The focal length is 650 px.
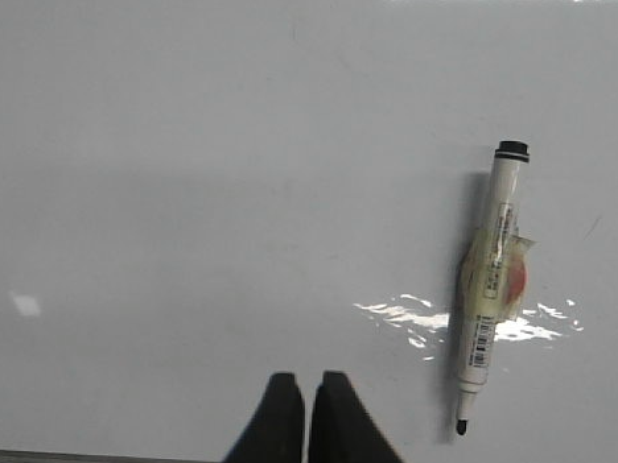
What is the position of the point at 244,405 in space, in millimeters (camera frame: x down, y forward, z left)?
(86, 320, 31)

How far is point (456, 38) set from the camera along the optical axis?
1.051ft

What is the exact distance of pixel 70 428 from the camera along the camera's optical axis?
0.32 m

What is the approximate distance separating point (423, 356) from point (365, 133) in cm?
11.3

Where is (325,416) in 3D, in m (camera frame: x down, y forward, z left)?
(0.027, 0.096, -0.002)

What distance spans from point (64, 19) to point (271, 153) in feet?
0.40

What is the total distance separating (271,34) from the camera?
0.32 metres

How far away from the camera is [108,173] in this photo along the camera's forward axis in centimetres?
32.3

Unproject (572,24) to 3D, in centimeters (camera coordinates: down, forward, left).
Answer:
(-10.1, 31.9, -12.8)

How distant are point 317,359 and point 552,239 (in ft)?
0.42

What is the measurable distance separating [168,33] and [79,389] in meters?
0.18

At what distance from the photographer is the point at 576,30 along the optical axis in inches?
12.58

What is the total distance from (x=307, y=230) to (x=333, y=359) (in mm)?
65

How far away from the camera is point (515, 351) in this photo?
0.32 metres

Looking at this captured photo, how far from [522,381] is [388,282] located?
0.264 feet

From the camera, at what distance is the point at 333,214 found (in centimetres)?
32.1

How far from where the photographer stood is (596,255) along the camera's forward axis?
1.048ft

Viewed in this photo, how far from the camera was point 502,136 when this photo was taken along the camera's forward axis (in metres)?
0.32
